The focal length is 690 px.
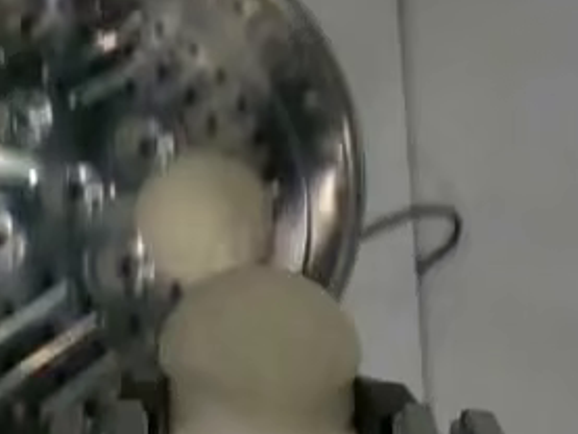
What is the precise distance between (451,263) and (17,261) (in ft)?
1.279

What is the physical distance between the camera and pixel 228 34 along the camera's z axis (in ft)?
1.381

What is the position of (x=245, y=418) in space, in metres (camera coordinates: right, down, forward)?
(-0.014, 0.061, 0.209)

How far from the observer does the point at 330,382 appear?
0.222 meters

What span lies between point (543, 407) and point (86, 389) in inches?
16.37

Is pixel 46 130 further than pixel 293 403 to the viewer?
Yes

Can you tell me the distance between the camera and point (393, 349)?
0.586 metres

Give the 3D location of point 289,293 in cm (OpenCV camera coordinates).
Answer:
(-0.1, 2.6, 23.3)

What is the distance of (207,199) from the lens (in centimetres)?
37.0

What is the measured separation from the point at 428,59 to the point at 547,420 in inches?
13.61

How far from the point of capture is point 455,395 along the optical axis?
585mm

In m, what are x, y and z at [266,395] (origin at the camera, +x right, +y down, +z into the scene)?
(-0.008, 0.055, 0.212)

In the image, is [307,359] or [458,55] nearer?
[307,359]

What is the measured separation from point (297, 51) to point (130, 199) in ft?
0.411

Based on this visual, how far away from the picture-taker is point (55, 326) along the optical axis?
361mm

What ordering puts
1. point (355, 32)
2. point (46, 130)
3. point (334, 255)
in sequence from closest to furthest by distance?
point (334, 255) < point (46, 130) < point (355, 32)

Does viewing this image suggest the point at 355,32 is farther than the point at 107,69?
Yes

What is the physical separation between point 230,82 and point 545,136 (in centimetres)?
39.4

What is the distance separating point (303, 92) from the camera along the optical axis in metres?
0.386

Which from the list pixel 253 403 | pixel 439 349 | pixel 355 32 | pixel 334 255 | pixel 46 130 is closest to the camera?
pixel 253 403

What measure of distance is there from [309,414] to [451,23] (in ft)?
1.888

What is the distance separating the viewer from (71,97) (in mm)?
398

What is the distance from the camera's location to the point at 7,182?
374 millimetres
